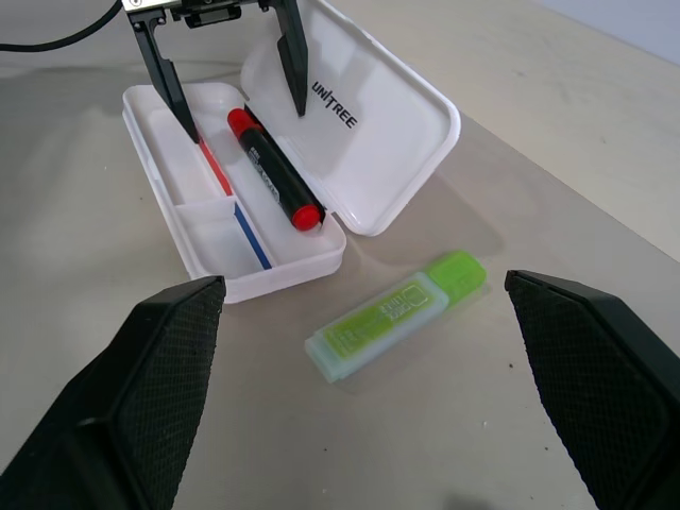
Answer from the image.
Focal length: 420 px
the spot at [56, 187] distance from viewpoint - 10 inches
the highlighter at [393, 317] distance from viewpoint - 8 inches
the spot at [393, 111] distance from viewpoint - 9 inches
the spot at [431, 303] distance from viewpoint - 9 inches
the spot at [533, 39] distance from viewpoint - 23 inches
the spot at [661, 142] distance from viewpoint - 16 inches
